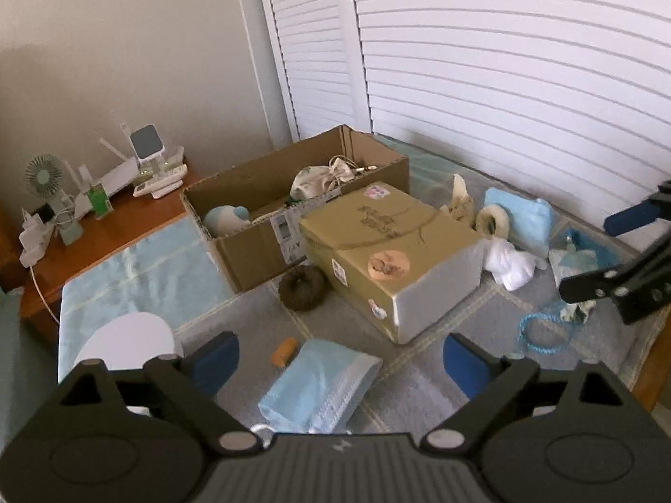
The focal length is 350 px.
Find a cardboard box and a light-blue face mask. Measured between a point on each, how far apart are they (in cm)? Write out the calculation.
Cardboard box: at (399, 258), depth ≈ 25.0 cm
Light-blue face mask: at (317, 393), depth ≈ 20.9 cm
Offset in the image plane ≈ 10.1 cm
Depth offset = 25.0 − 20.9 = 4.1 cm
Total distance = √(offset in the image plane² + depth offset²) = √(10.1² + 4.1²) = 10.9 cm
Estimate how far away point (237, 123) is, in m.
0.98
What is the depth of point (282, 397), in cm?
20.7
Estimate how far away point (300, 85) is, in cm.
86.4
